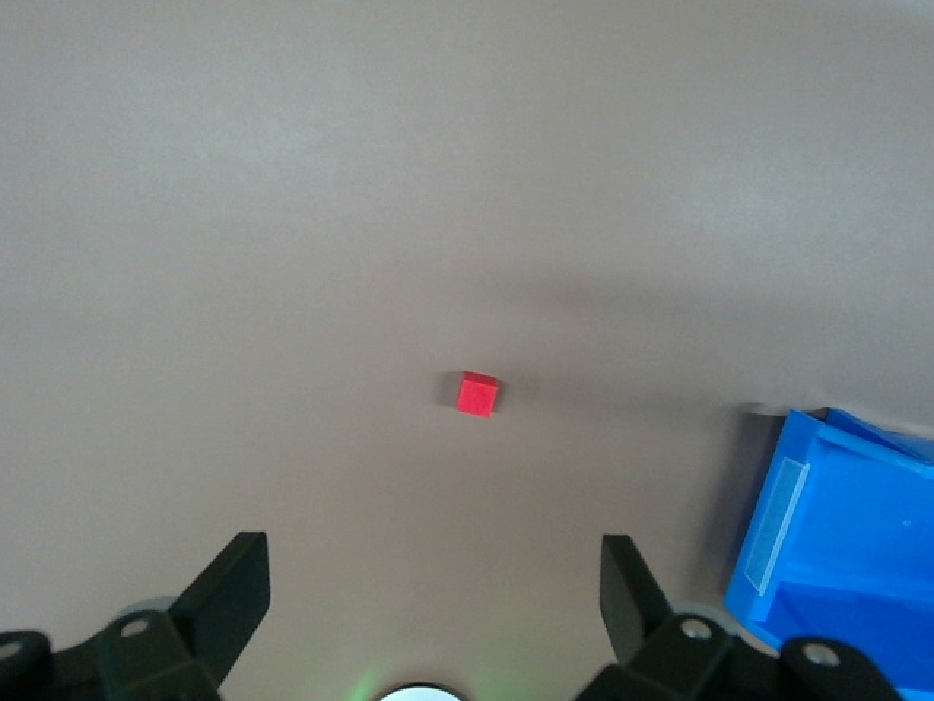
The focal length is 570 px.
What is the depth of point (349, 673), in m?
0.698
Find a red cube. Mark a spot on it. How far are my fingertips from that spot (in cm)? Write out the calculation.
Where the fingertips would meet: pixel (436, 570), depth ~ 16.4 cm
Red cube: pixel (477, 387), depth ~ 58.2 cm
Ahead = object depth - fingertip depth = 58.2 - 16.4 = 41.8 cm
Right of the fingertips ~ 1.7 cm
Down from the fingertips ~ -3.0 cm
Total distance = sqrt(ahead**2 + right**2 + down**2) = sqrt(41.8**2 + 1.7**2 + (-3.0)**2) = 41.9 cm
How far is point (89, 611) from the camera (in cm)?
66.7
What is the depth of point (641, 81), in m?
0.536
